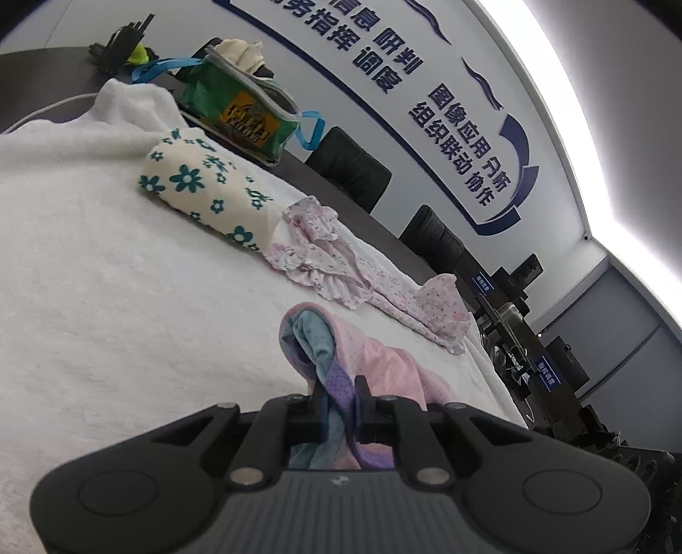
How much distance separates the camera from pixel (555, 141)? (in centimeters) 252.3
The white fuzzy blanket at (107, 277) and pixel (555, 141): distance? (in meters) 3.879
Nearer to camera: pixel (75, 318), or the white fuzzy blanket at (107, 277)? pixel (75, 318)
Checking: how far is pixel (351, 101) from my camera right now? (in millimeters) 2153
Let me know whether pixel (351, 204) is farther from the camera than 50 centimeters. yes
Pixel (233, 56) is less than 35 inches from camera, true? no
